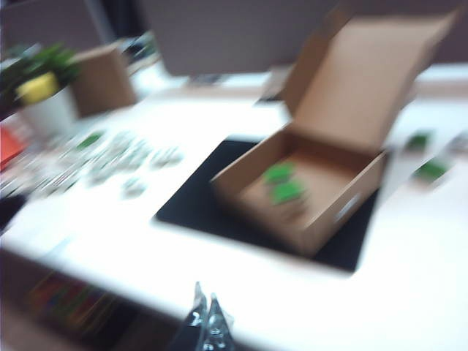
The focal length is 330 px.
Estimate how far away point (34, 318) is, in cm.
146.7
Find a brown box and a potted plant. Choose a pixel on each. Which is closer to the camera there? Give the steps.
Brown box: at (107, 76), depth ≈ 104.6 cm
Potted plant: at (44, 87), depth ≈ 91.0 cm
Comparison: 91.0 < 104.6
Closer: potted plant
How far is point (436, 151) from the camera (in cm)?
58.0
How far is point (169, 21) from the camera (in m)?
1.004
